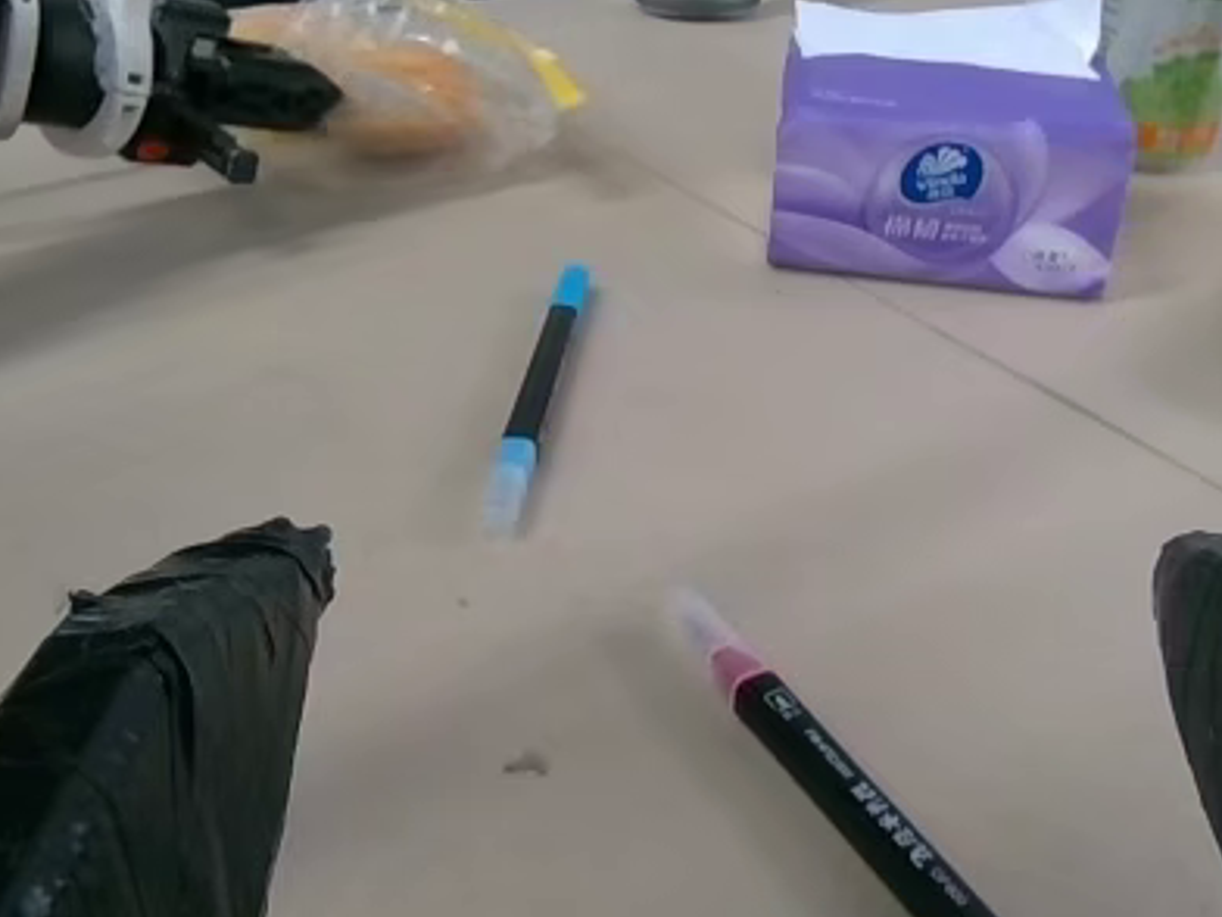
Operator: Give the depth of the blue-capped pen relative to the camera. (in metres) No need to be exact. Tell me briefly.
Robot: Roughly 0.32 m from the viewpoint.
Operator: I'd like to know the width of the purple tissue box. (in metres) No need to be exact. Tell me briefly.
Robot: I'd put it at 0.07 m.
Operator: how long is the purple tissue box actually, not in the image
(in metres) No need to be exact. Tell me briefly.
Robot: Estimated 0.11 m.
